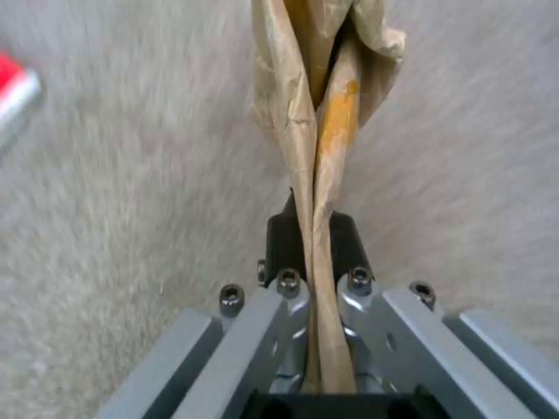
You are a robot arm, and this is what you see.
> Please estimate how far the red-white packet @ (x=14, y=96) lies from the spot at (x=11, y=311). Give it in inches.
distance from the red-white packet @ (x=14, y=96) to the spot at (x=11, y=311) is roughly 4.0in
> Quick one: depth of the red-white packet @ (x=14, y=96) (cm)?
The distance from the camera to the red-white packet @ (x=14, y=96) is 17.9cm.
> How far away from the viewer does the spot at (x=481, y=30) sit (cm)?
From the viewpoint of this photo, the spot at (x=481, y=30) is 20.1cm away.
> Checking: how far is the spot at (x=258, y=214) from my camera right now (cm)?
The z-distance from the camera to the spot at (x=258, y=214) is 17.4cm.
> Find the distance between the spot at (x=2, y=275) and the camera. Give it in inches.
From the viewpoint of this photo, the spot at (x=2, y=275) is 6.4in away.
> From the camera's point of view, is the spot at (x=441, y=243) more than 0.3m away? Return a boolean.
False
